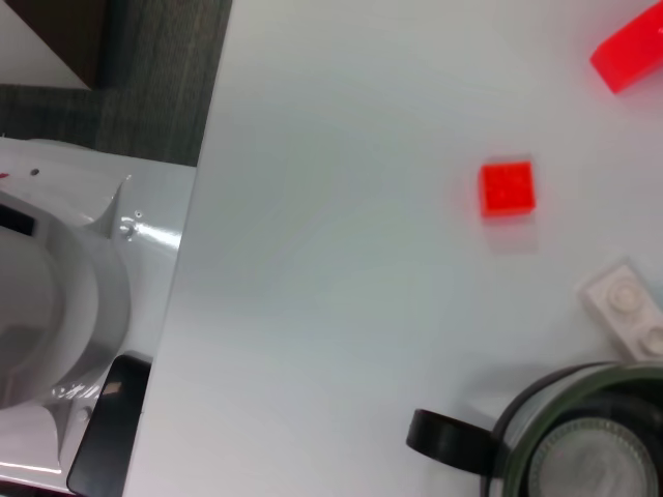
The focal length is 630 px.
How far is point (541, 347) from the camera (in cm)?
21.3
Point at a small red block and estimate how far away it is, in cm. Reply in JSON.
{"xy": [508, 188], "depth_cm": 20.9}
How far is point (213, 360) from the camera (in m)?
0.217
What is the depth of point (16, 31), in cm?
80.6
